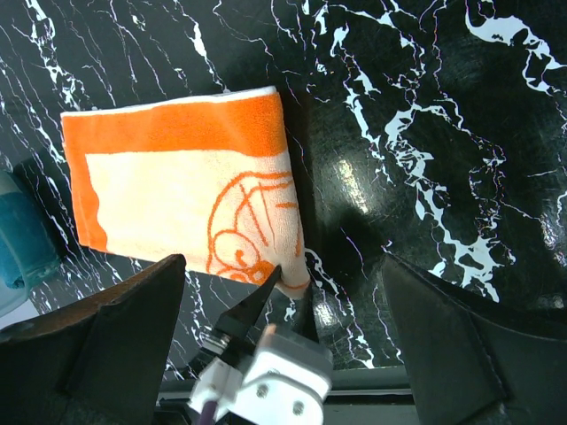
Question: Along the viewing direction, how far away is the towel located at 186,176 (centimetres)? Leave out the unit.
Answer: 35.5

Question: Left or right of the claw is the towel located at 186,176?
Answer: left

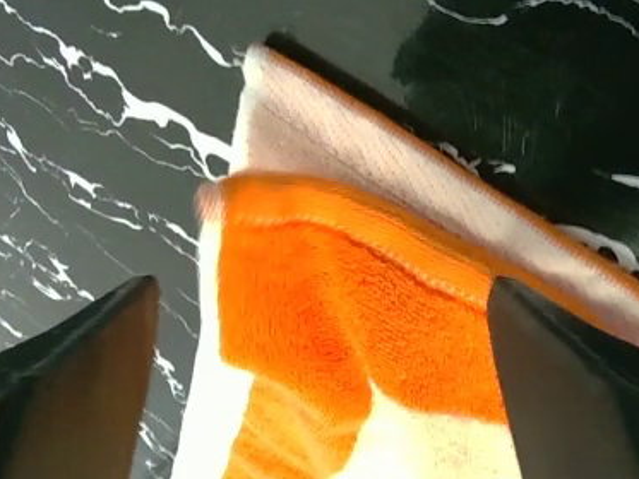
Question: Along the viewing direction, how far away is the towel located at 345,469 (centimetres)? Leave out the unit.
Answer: 23.8

